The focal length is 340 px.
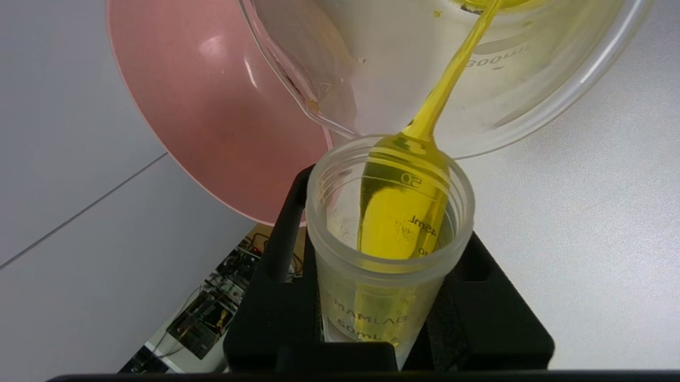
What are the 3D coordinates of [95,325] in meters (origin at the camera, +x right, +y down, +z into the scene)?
(-0.313, 0.179, 0.442)

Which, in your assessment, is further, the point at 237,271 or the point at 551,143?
the point at 237,271

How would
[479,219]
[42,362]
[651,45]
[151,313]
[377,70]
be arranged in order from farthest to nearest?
[151,313]
[42,362]
[479,219]
[377,70]
[651,45]

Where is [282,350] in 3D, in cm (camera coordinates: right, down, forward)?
(-1.0, 3.0, 6.3)

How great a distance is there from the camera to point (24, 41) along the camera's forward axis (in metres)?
0.21

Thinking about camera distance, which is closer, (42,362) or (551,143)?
(551,143)

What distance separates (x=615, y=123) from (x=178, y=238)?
520 millimetres

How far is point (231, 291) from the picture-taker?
7.619ft

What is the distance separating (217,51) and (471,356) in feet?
0.75

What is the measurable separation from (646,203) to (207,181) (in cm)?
25.7

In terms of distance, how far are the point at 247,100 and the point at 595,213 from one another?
0.23 meters

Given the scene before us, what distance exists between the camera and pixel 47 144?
0.839 feet

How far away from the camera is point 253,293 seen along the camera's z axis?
7.6 centimetres

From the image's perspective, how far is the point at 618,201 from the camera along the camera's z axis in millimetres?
179

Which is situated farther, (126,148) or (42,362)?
(42,362)

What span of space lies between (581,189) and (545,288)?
9.3 cm

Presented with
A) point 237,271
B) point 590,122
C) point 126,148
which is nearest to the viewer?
point 590,122

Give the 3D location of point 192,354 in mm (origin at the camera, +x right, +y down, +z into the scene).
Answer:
(-838, 965, 1973)

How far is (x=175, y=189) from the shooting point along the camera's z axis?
1.421 ft

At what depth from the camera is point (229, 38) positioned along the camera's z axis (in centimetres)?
22.0

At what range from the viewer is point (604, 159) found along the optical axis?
17.0 centimetres

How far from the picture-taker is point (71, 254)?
33.8 cm

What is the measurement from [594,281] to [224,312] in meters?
2.30
